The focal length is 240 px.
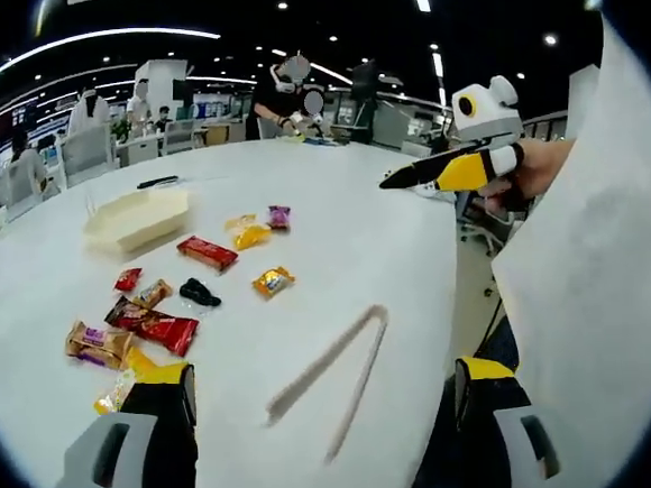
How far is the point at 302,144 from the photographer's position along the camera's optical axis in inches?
51.21

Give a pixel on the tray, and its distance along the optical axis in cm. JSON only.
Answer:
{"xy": [137, 219], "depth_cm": 31.8}

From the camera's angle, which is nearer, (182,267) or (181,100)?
(182,267)

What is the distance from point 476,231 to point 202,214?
266.7 centimetres

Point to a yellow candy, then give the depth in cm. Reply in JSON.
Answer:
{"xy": [273, 281], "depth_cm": 23.4}

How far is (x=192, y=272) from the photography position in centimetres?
23.9

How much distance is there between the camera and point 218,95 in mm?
4309

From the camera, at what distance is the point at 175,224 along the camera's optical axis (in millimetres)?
297

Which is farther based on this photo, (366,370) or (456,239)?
(456,239)

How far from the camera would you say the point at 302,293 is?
23.9 centimetres

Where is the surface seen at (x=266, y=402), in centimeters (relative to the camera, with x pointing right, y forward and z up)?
(-4.0, 13.4, -10.8)

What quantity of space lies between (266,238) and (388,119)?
589.1 centimetres

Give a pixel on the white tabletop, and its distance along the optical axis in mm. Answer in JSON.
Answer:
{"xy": [373, 222], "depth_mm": 422}

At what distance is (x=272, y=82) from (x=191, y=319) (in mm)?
1649

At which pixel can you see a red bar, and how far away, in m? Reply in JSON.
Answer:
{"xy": [207, 252], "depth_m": 0.254}

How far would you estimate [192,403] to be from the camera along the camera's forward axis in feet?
0.242

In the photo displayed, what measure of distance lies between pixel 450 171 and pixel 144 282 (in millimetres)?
315

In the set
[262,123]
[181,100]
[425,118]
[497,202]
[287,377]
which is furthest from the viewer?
[425,118]

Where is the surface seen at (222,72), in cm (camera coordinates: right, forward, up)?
(-229.4, 399.8, 394.0)

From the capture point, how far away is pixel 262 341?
180mm

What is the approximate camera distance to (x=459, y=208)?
8.388 ft
